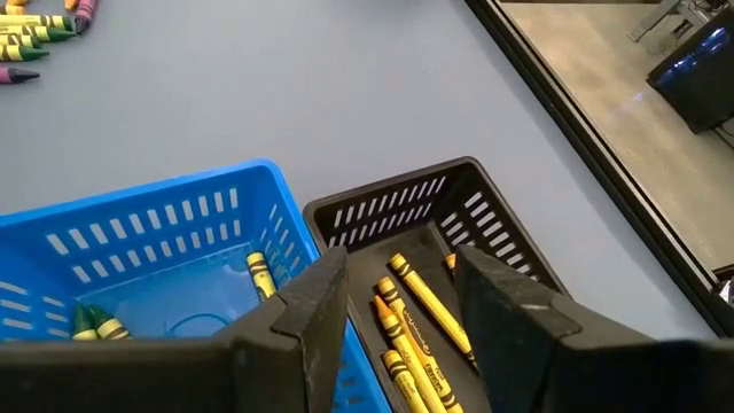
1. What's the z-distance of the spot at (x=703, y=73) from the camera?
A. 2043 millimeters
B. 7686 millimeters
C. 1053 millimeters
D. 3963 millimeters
A. 2043 millimeters
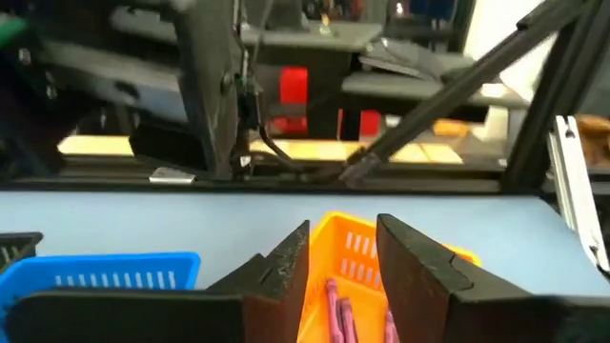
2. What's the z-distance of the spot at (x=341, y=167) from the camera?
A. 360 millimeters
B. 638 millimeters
A. 360 millimeters
